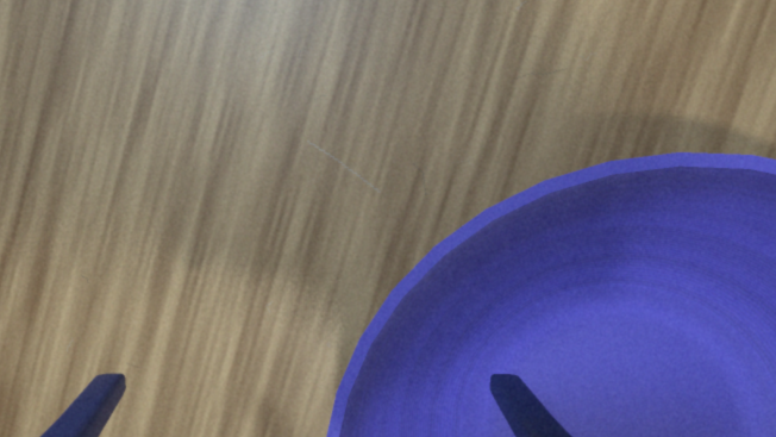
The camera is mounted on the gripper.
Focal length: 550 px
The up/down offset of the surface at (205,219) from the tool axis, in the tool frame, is 2.1 centimeters up.
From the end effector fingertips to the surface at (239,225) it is 6.9 centimeters.
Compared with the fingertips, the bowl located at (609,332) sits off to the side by 8.7 centimeters to the right.
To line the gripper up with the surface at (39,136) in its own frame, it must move 4.7 centimeters up.
